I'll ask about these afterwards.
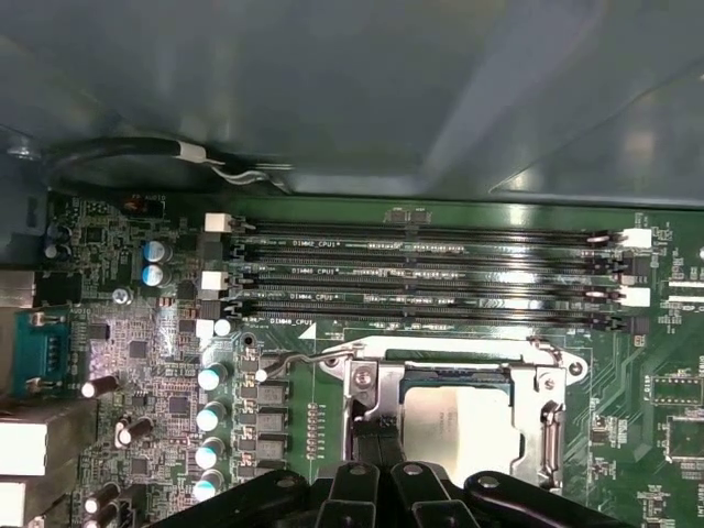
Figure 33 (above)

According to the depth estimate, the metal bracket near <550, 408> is 6 inches from the camera.
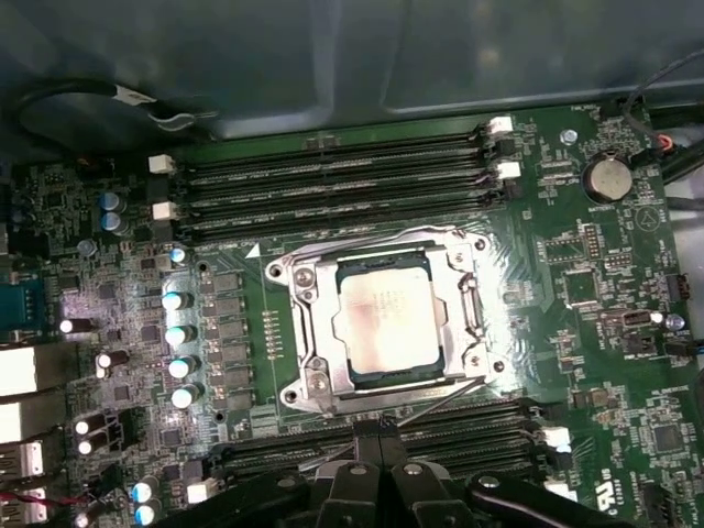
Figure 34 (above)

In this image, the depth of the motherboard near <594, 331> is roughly 8 inches.
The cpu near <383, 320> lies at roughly 7 inches from the camera.
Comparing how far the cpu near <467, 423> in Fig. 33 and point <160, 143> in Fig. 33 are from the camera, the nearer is point <160, 143> in Fig. 33.
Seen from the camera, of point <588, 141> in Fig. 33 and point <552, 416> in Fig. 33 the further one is point <552, 416> in Fig. 33.
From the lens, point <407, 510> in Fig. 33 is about 4 inches away.
